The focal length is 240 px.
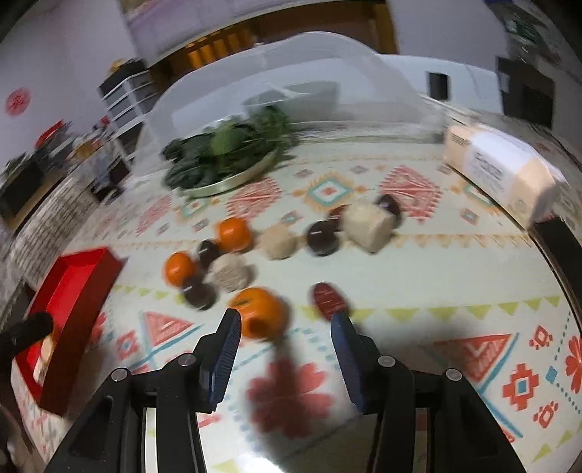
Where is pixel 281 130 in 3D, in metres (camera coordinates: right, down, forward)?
(-0.014, -0.160, 0.329)

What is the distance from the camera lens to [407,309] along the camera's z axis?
0.461ft

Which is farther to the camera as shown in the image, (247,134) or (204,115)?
(204,115)

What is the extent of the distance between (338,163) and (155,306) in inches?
10.73

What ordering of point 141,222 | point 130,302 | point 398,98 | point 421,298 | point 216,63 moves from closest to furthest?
point 421,298 → point 130,302 → point 398,98 → point 141,222 → point 216,63

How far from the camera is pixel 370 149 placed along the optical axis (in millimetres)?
311

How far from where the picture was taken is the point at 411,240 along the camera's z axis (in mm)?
180

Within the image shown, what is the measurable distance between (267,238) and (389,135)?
0.26m

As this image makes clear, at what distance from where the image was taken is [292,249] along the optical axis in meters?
0.20

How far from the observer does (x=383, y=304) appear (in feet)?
0.49

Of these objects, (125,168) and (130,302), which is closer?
(130,302)

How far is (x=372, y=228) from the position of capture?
0.524 feet

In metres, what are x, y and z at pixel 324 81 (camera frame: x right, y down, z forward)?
(0.060, -0.271, 0.345)

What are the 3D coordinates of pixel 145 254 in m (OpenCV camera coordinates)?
(-0.187, 0.020, 0.261)

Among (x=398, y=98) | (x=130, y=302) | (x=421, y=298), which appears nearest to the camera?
(x=421, y=298)

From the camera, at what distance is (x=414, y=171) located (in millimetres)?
250

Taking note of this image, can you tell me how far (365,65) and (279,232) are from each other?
1.065ft

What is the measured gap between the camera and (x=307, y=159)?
32.3 centimetres

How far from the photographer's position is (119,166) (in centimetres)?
130.4

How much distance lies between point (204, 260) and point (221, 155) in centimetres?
16.8

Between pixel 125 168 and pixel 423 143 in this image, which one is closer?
pixel 423 143

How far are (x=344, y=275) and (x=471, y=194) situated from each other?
0.18 meters

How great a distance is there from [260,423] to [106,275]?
25.5 cm
